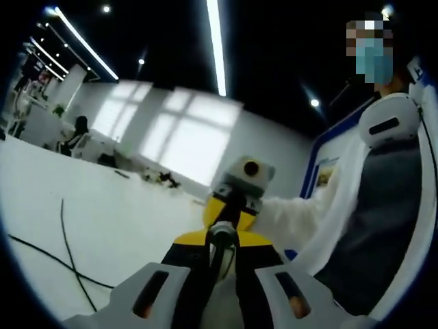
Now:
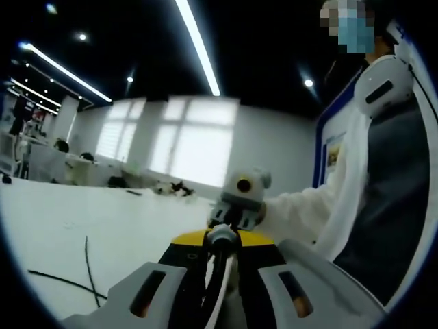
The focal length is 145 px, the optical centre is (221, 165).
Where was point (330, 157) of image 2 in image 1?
[320, 178]
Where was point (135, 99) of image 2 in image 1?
[142, 82]
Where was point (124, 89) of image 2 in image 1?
[134, 70]
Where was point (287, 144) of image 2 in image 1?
[281, 157]
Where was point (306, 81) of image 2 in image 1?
[313, 101]
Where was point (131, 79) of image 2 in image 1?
[142, 62]
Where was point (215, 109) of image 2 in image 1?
[217, 108]
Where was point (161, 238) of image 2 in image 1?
[143, 226]
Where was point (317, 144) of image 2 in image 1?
[310, 163]
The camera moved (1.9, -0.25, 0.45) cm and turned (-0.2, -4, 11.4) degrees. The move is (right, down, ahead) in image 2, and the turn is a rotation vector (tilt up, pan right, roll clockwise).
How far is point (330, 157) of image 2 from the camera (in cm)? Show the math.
Same point in image 1: (320, 178)
Lens distortion: too large to triangulate
Depth ≈ 175.1 cm
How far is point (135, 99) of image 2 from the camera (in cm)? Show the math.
Same point in image 1: (142, 82)
Lens distortion: too large to triangulate
Depth ≈ 300.2 cm
